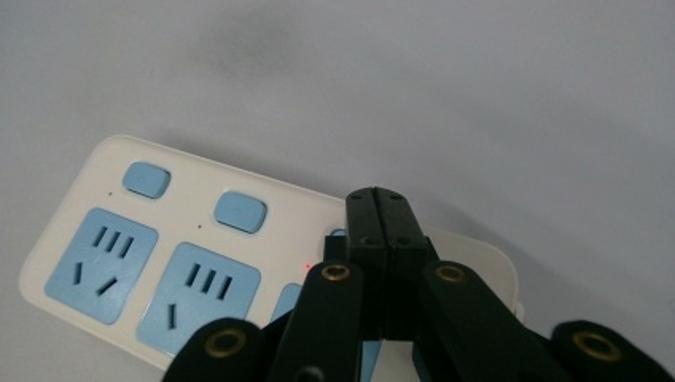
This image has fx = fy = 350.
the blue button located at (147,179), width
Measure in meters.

approx. 0.011m

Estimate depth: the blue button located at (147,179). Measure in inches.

approx. 5.2in

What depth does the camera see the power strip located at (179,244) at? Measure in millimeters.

approx. 120mm

